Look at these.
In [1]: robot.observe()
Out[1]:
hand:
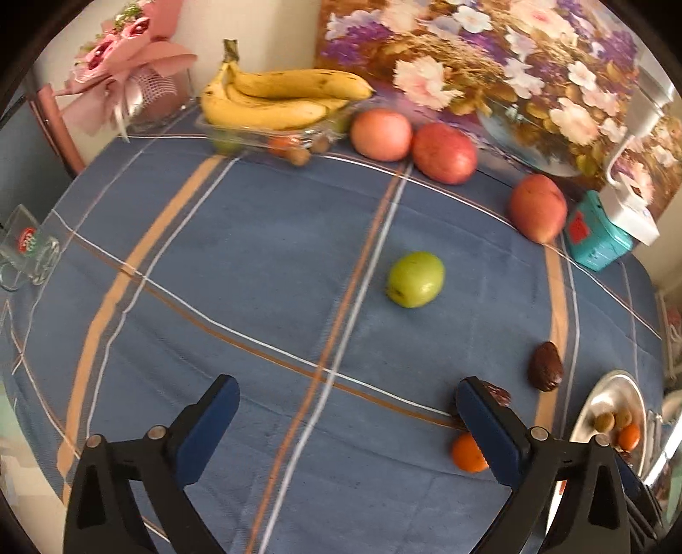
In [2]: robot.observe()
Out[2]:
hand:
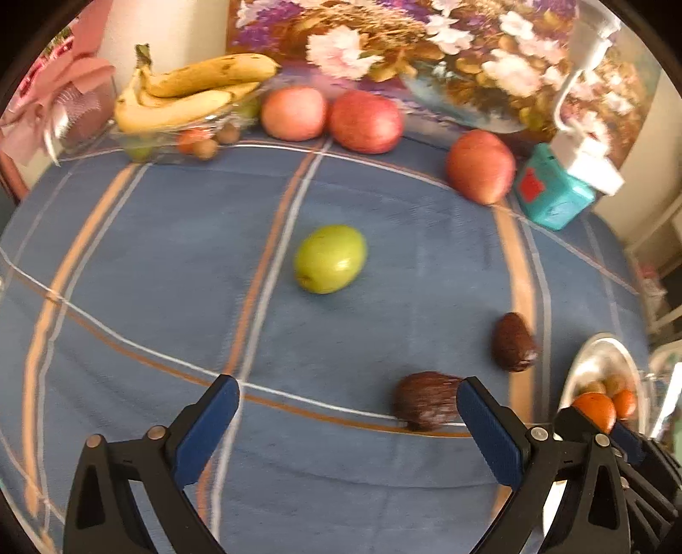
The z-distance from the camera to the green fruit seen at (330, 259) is 15.2 centimeters.
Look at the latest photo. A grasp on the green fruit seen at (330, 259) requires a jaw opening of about 4.8 centimeters.
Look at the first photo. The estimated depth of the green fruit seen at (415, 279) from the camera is 18.4 centimeters.
